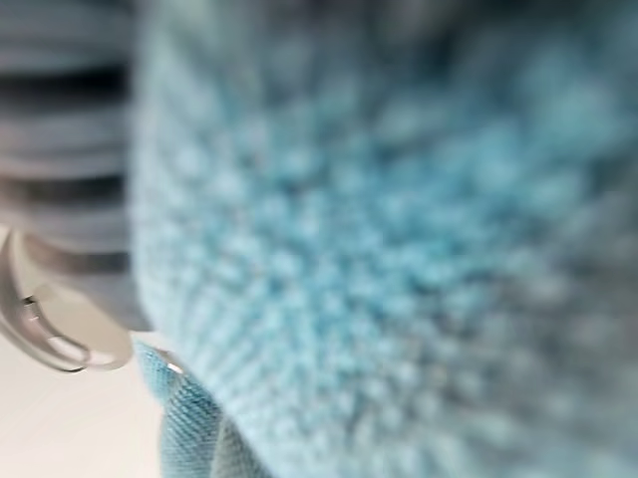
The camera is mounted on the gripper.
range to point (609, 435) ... 4.9 cm.
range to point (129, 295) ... 6.4 cm.
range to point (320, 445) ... 5.4 cm.
